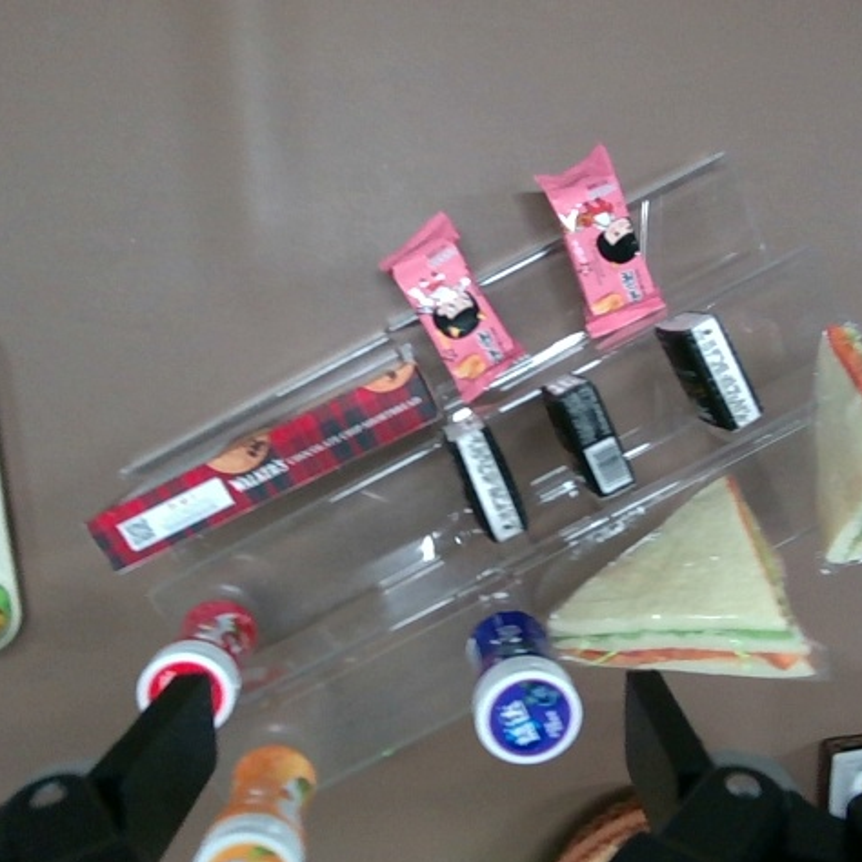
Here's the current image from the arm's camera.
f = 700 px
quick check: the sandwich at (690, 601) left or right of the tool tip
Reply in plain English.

To reach the sandwich at (690, 601), the hand has to go right.

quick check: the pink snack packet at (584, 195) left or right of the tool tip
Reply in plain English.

To reach the pink snack packet at (584, 195), the hand has to go right.

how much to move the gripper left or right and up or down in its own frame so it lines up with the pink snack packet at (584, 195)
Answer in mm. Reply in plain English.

The in-plane displacement from the gripper axis to the pink snack packet at (584, 195) amounts to 87 millimeters to the right and 177 millimeters up.

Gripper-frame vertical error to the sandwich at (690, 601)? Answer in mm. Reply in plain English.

The up/down move of the end effector in its own frame that lines it up with the sandwich at (690, 601) is 63 millimeters down.

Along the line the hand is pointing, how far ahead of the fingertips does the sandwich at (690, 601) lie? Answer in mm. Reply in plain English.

The approach depth from the fingertips to the sandwich at (690, 601) is about 216 millimeters.

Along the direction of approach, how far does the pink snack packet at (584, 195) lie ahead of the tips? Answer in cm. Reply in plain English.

The approach depth from the fingertips to the pink snack packet at (584, 195) is about 35.6 centimeters.

